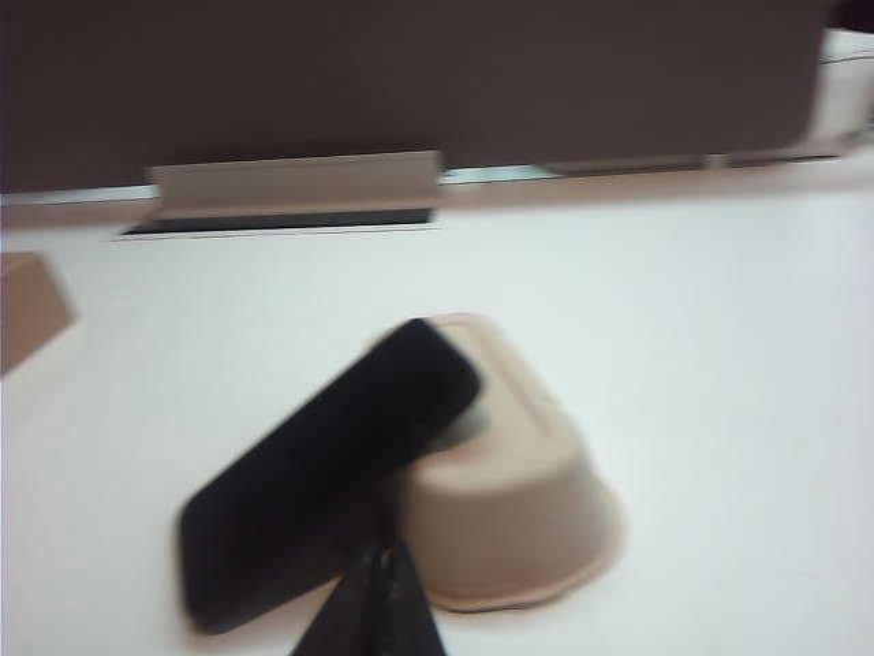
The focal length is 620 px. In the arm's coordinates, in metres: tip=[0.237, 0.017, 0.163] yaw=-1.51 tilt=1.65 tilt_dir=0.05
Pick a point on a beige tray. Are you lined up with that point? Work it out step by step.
Beige tray: pixel (512, 494)
Where the gripper would land if lowered vertically: below the picture
Error right in the picture ≈ 0.026 m
Error up in the picture ≈ 0.136 m
Picture right, in the arm's axes = (cos(yaw), sin(yaw)) = (cos(-1.51), sin(-1.51)) = (0.061, -0.998)
Picture up, in the arm's axes = (-sin(yaw), cos(yaw)) = (0.998, 0.061)
Move = error right × picture right + error up × picture up = 0.026 × (0.061, -0.998) + 0.136 × (0.998, 0.061) = (0.137, -0.018) m
New position = tip + move = (0.237, 0.017) + (0.137, -0.018) = (0.374, -0.001) m
Length of the move = √(0.137² + (-0.018)²) = 0.138 m
Lined up (within 0.02 m)? 0.138 ≥ 0.02, so no
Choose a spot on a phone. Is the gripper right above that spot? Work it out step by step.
Phone: pixel (321, 472)
Where the gripper would land if lowered vertically: below the picture
Error right in the picture ≈ -0.058 m
Error up in the picture ≈ 0.148 m
Picture right, in the arm's axes = (cos(yaw), sin(yaw)) = (cos(-1.51), sin(-1.51)) = (0.061, -0.998)
Picture up, in the arm's axes = (-sin(yaw), cos(yaw)) = (0.998, 0.061)
Move = error right × picture right + error up × picture up = -0.058 × (0.061, -0.998) + 0.148 × (0.998, 0.061) = (0.144, 0.067) m
New position = tip + move = (0.237, 0.017) + (0.144, 0.067) = (0.381, 0.084) m
Length of the move = √(0.144² + 0.067²) = 0.159 m
Lined up (within 0.02 m)? 0.159 ≥ 0.02, so no
